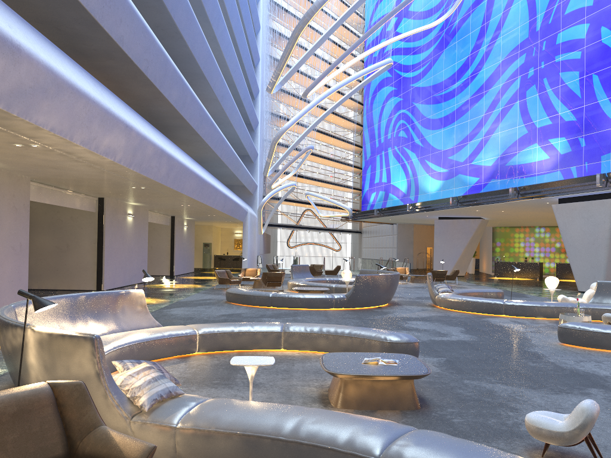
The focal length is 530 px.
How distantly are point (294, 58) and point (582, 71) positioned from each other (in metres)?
33.6

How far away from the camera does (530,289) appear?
24.6m

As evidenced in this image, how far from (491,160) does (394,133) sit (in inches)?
479

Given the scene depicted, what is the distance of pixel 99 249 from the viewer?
63.7ft

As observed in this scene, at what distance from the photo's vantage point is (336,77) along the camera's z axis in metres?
61.6

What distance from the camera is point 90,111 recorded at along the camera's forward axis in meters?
9.28

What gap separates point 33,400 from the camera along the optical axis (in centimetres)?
329

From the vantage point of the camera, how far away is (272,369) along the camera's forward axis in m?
7.27

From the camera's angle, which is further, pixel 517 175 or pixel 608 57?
pixel 517 175

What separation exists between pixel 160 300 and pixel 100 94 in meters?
7.82

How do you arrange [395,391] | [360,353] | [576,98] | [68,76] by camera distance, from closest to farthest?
[395,391]
[360,353]
[68,76]
[576,98]

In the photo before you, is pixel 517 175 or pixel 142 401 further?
pixel 517 175

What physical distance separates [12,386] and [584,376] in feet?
23.8

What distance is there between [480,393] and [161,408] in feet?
12.6

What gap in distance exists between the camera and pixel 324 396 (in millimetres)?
5982

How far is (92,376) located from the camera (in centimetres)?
398

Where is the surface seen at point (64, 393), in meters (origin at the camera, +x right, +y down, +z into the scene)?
(-1.57, 0.95, 3.45)

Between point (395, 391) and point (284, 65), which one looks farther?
point (284, 65)

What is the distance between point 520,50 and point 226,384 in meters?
26.2

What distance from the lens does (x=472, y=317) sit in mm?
13492

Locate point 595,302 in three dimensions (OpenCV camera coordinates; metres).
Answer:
(7.46, 1.43, 13.61)

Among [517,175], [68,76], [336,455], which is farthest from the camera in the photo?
[517,175]

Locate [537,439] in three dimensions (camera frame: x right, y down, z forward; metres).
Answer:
(1.86, 1.54, 4.25)
